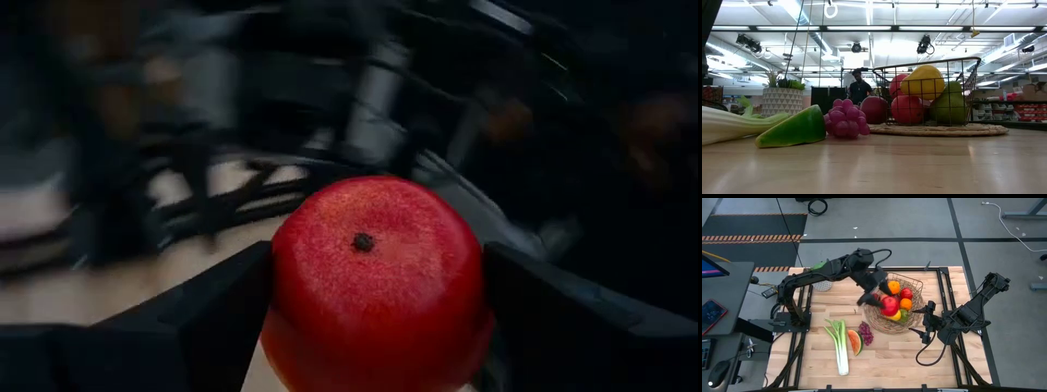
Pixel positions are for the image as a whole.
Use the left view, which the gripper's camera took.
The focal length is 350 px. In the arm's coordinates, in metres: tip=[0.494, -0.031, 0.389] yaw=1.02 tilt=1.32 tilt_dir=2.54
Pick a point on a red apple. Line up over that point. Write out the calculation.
Red apple: at (376, 284)
Going straight down, the gripper lands at: (384, 261)
Error right in the image ≈ -0.006 m
Error up in the image ≈ -0.019 m
Image right, in the arm's axes = (cos(yaw), sin(yaw)) = (cos(1.02), sin(1.02)) = (0.523, 0.852)
Image up, in the arm's axes = (-sin(yaw), cos(yaw)) = (-0.852, 0.523)
Move = error right * image right + error up * image up = -0.006 * (0.523, 0.852) + (-0.019) * (-0.852, 0.523) = (0.013, -0.015) m
New position = tip + move = (0.494, -0.031) + (0.013, -0.015) = (0.507, -0.046) m
Distance to move = sqrt(0.013^2 + (-0.015)^2) = 0.01985 m
Lined up before the move (within 0.02 m)? 0.01985 < 0.02, so yes
